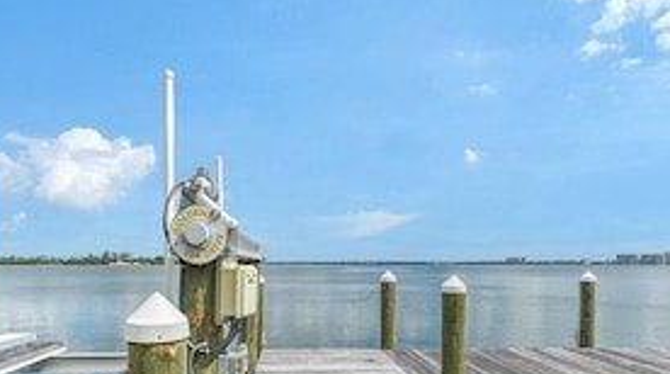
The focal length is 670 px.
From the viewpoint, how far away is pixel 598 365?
31.2 feet

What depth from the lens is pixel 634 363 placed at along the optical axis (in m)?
9.69

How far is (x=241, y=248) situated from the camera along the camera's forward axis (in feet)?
19.7

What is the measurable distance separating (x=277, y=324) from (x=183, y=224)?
20305mm

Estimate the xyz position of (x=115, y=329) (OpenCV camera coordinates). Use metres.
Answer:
(-7.33, 4.82, 21.97)

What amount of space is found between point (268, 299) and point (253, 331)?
28865mm

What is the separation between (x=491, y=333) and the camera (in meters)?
21.5

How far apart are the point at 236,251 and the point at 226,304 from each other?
2.56ft

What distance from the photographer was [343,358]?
9468 mm

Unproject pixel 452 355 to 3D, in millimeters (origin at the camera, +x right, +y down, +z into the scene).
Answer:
(1163, 1701, 6555)

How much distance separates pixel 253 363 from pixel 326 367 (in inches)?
43.7

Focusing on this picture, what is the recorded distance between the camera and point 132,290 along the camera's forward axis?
162 ft

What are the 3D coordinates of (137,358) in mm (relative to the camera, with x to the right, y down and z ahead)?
(-798, 698, 2642)

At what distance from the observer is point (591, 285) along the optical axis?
1159 cm

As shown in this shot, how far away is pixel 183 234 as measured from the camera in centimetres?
428

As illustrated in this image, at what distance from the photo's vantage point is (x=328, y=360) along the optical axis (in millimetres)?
9264

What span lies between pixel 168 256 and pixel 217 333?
2.35 feet
